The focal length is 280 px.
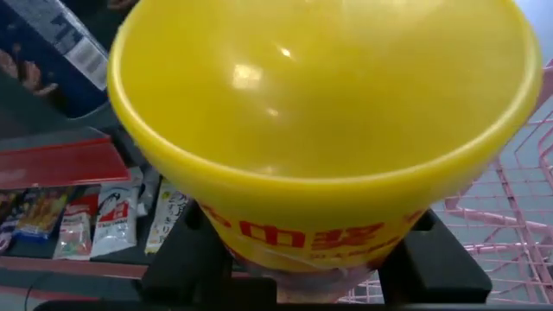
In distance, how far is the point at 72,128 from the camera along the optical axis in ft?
0.73

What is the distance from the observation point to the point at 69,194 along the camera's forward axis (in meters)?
0.83

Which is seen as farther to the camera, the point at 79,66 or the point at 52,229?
the point at 52,229

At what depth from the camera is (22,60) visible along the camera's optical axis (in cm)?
20.7

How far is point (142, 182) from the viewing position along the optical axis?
73.9cm

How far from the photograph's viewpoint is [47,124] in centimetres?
23.8

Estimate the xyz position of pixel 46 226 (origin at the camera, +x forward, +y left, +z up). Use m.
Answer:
(0.779, 0.631, -0.195)

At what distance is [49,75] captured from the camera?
210mm

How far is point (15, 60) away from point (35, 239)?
82.1cm

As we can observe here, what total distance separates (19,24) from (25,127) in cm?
9.7

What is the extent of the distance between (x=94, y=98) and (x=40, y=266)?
31.53 inches

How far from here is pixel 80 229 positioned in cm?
72.4

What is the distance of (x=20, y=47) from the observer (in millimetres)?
200

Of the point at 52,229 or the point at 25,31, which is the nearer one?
the point at 25,31

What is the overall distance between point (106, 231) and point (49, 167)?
1.708 feet

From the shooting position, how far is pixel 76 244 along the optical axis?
28.35 inches

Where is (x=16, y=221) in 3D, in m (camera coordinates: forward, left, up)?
(0.860, 0.784, -0.199)

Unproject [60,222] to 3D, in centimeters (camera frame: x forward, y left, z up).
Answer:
(79.8, 60.5, -18.8)

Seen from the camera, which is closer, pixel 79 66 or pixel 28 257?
pixel 79 66

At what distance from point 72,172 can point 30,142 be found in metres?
0.04

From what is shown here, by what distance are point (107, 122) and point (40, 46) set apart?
0.216ft
